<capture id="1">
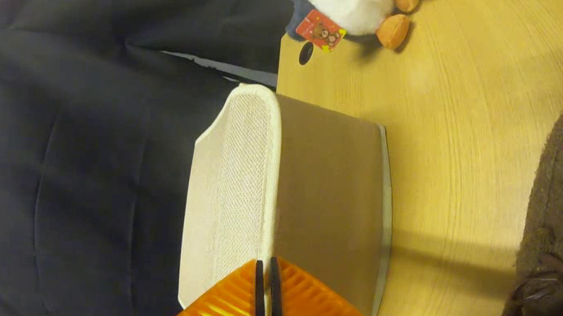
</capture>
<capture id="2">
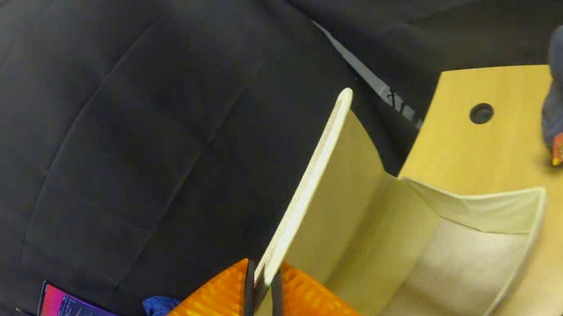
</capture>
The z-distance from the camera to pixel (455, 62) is 57.6 centimetres.
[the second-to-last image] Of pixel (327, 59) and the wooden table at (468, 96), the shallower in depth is the wooden table at (468, 96).
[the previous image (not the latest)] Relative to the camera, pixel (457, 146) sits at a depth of 20.7 centimetres.
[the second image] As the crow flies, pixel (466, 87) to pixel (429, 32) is 19.8 centimetres.
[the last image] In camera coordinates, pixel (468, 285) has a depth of 27.4 centimetres.
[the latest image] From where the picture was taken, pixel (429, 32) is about 55.4 centimetres away.
